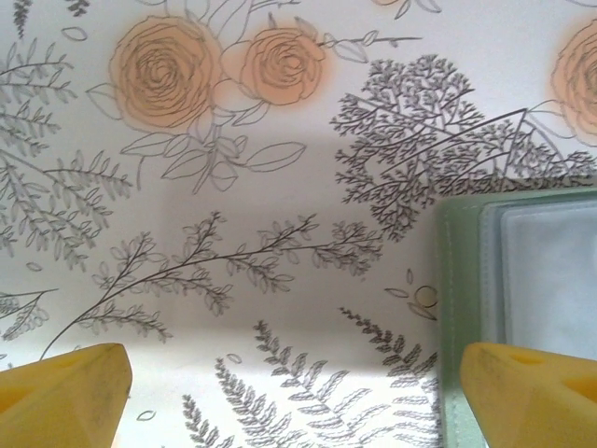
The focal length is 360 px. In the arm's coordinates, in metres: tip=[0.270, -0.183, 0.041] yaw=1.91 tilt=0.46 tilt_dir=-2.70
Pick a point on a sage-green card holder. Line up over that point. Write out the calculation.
Sage-green card holder: at (502, 242)
Spot straight below the gripper: (312, 327)
Offset right in the image ≈ 0.058 m
Offset up in the image ≈ 0.028 m
Image right, in the arm's axes = (cos(yaw), sin(yaw)) = (cos(1.91), sin(1.91)) = (-0.333, 0.943)
Image up, in the arm's axes = (-sin(yaw), cos(yaw)) = (-0.943, -0.333)
Move = offset right × image right + offset up × image up = 0.058 × (-0.333, 0.943) + 0.028 × (-0.943, -0.333) = (-0.046, 0.045) m
Goal = tip + move = (0.270, -0.183) + (-0.046, 0.045) = (0.224, -0.138) m
Distance to move = √((-0.046)² + 0.045²) = 0.064 m
Lined up to begin with (within 0.02 m)? 0.064 ≥ 0.02, so no
